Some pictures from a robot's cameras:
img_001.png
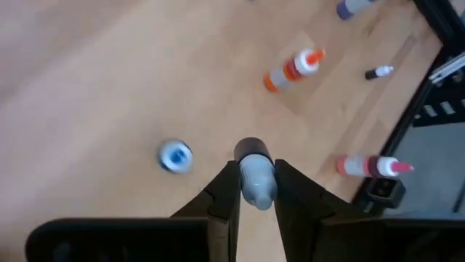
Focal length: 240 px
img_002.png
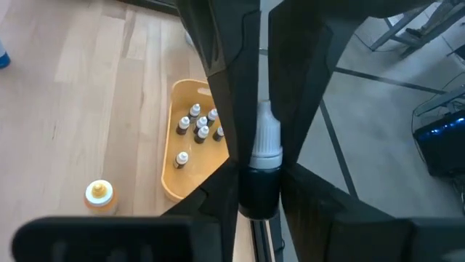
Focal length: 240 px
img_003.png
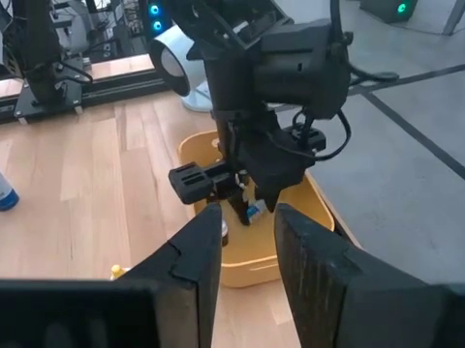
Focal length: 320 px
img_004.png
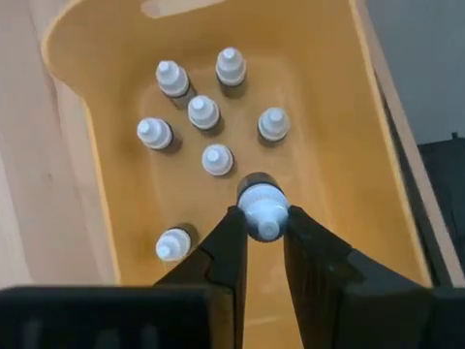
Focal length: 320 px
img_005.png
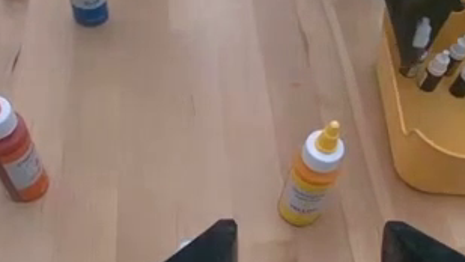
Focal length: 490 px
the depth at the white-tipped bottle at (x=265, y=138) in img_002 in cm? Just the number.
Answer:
9
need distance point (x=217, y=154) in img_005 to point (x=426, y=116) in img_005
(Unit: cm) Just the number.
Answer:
21
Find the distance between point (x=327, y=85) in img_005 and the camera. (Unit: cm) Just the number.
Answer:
50
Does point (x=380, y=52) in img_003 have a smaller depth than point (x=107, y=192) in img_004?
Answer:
No.
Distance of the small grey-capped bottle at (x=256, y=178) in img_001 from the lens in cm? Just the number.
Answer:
10
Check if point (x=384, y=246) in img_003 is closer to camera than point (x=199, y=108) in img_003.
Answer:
No.
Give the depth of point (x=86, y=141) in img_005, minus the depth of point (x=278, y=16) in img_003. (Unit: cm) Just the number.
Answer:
14
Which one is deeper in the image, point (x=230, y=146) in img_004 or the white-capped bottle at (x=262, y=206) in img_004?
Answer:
point (x=230, y=146) in img_004
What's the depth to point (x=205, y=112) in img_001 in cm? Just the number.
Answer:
34
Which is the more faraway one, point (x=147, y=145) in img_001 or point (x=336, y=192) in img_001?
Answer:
point (x=336, y=192) in img_001
